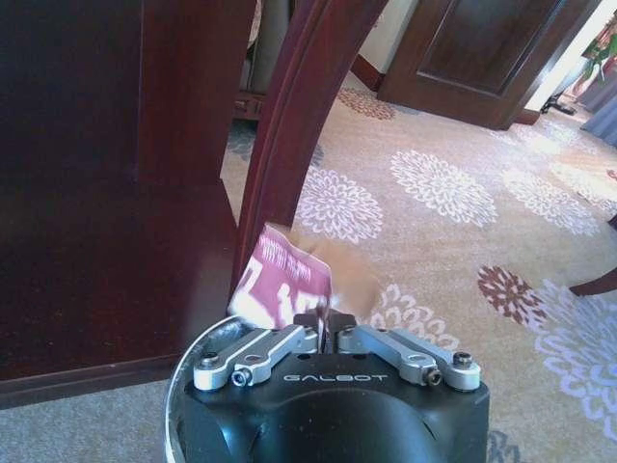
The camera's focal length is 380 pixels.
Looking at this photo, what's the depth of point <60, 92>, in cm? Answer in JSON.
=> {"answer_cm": 63.5}
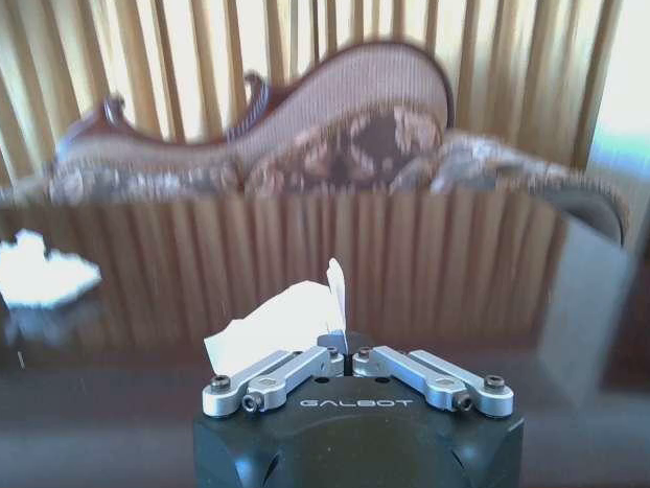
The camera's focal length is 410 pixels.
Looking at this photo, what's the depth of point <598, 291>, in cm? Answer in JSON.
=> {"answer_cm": 32.9}
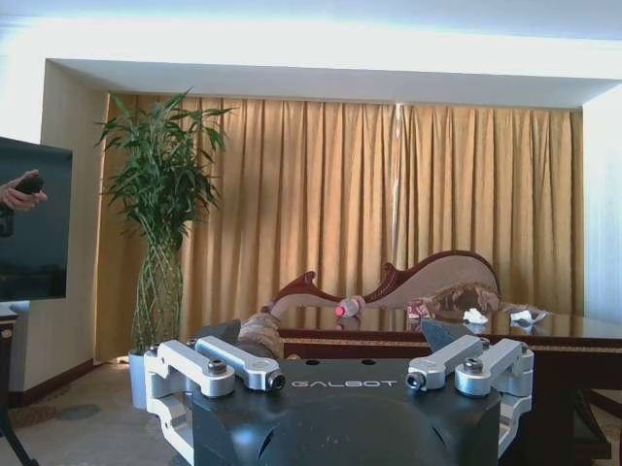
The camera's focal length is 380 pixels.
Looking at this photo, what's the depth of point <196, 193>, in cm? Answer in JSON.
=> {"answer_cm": 261.0}
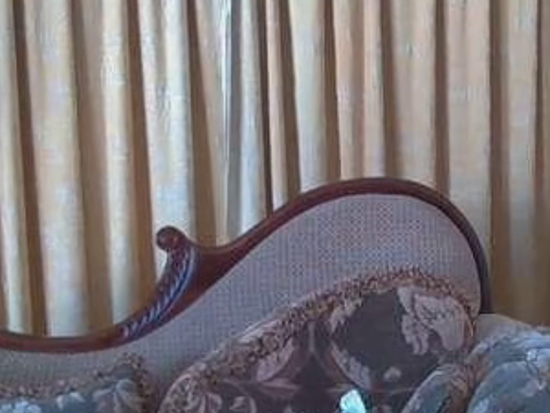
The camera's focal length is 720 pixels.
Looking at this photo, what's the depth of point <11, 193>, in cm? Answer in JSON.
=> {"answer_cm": 232.8}
